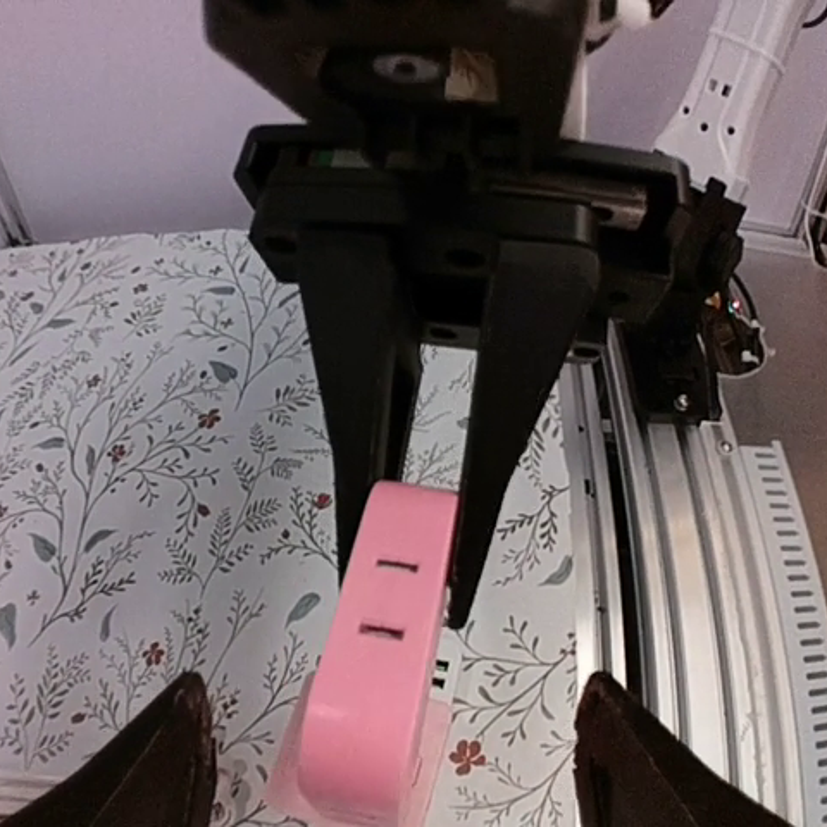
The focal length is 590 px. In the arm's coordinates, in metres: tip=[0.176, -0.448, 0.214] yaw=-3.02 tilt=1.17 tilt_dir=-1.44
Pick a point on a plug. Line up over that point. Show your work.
Plug: pixel (385, 672)
Where the gripper would land: (394, 709)
Gap right in the picture ≈ -0.001 m
Gap up in the picture ≈ 0.002 m
Picture right, in the arm's axes = (cos(yaw), sin(yaw)) = (cos(-3.02), sin(-3.02)) = (-0.993, -0.121)
Picture up, in the arm's axes = (-sin(yaw), cos(yaw)) = (0.121, -0.993)
Move = gap right × picture right + gap up × picture up = -0.001 × (-0.993, -0.121) + 0.002 × (0.121, -0.993) = (0.001, -0.002) m
Target = tip + move = (0.176, -0.448) + (0.001, -0.002) = (0.177, -0.450) m
Distance to move = √(0.001² + (-0.002)²) = 0.002 m
Lined up before moving (within 0.02 m)? 0.002 < 0.02, so yes
